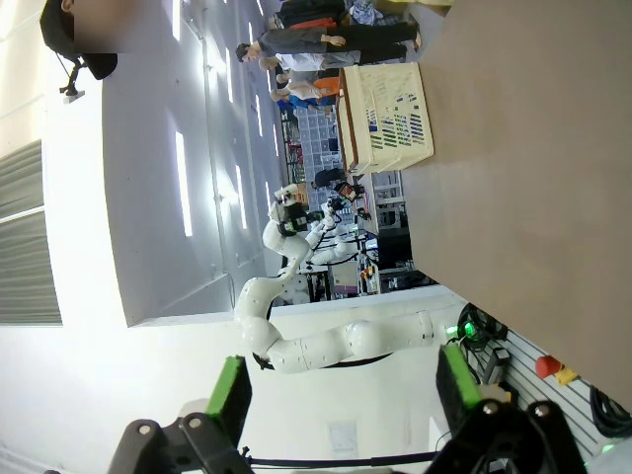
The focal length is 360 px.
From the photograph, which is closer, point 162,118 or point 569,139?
point 569,139

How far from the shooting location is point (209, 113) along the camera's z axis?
4337 mm

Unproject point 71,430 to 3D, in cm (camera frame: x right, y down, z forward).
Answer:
(-226.0, 167.8, 236.9)

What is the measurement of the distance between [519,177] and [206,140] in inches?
170.69

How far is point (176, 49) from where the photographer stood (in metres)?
3.449

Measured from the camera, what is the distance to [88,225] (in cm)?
222.8

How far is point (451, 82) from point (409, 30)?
2.858 m

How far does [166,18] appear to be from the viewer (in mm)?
3176

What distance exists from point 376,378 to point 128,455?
2290mm

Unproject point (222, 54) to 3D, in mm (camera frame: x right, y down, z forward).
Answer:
(-1399, -2705, 4479)

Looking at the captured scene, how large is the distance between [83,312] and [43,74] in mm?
2066

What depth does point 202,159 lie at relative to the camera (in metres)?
4.085

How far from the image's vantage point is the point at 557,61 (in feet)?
0.961

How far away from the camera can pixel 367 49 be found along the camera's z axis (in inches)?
120.15

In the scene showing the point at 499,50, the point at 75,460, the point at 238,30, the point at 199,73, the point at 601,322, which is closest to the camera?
the point at 601,322

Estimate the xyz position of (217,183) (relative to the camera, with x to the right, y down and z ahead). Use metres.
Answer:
(-1.311, -0.784, 4.379)

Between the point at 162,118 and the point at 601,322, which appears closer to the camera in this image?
the point at 601,322

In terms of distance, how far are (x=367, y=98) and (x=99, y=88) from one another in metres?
2.367

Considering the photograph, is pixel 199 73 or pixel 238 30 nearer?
pixel 199 73

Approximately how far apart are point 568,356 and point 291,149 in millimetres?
5737

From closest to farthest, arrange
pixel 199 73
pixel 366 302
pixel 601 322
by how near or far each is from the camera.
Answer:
1. pixel 601 322
2. pixel 366 302
3. pixel 199 73

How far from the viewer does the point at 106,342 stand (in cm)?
229.1

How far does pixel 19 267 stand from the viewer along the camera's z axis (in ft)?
7.533
